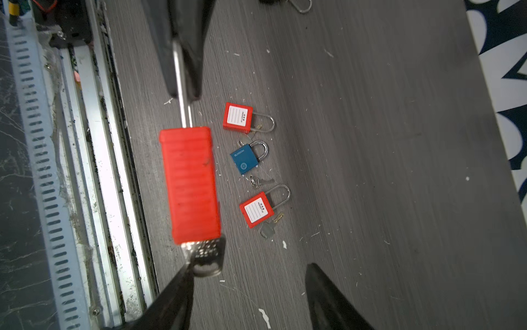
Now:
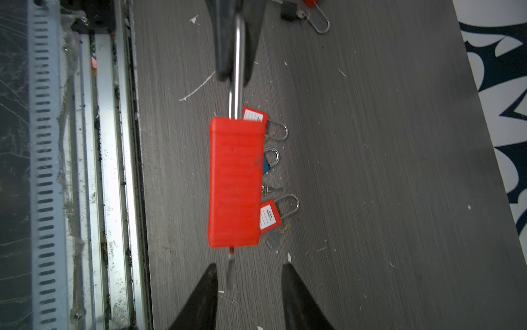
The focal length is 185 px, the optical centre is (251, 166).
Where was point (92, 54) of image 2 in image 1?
[74, 68]
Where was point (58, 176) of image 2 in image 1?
[60, 191]
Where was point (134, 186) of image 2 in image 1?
[131, 192]
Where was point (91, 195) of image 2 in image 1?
[93, 205]
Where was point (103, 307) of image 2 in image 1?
[117, 302]
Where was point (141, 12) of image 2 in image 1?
[116, 17]
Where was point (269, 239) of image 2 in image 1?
[264, 230]
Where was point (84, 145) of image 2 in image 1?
[80, 159]
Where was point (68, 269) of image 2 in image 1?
[82, 273]
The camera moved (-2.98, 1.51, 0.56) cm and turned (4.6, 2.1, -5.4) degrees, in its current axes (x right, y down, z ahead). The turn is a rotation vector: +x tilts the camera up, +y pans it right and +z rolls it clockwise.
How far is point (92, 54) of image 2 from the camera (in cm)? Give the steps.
In image 1: (74, 68)
Lens distortion: small, but non-square pixels can throw off triangulation
Estimated depth ~ 29.5 cm
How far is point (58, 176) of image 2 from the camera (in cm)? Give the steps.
In image 1: (60, 191)
Lens distortion: small
Without the rotation = (60, 191) rotated by (-4.6, -2.1, 5.4) degrees = (41, 188)
Shift in x = 41 - 58 = -17 px
Pixels from centre = 41 - 251 = -210 px
Depth = (focal length * move right - pixels from centre * move ahead) / shift = (185 * (-2.98) - (-210) * 0.56) / (-17) = (-551.3 - (-117.6)) / (-17) = -433.7 / (-17) = 25.5 cm
